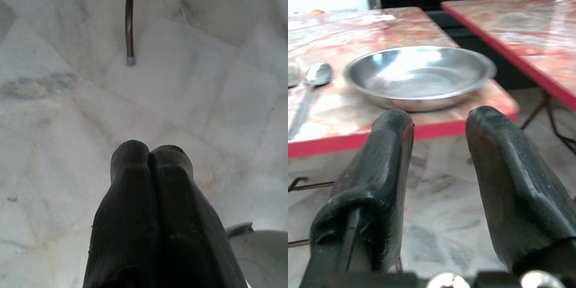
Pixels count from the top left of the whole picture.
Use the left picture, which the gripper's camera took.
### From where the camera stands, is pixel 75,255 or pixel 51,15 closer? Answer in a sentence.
It looks like pixel 75,255 is nearer.

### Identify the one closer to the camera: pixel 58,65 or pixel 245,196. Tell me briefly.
Pixel 245,196, I think.

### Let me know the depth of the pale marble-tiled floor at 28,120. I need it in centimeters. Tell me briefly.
73.6 cm.

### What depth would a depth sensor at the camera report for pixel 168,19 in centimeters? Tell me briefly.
Roughly 72.7 cm.

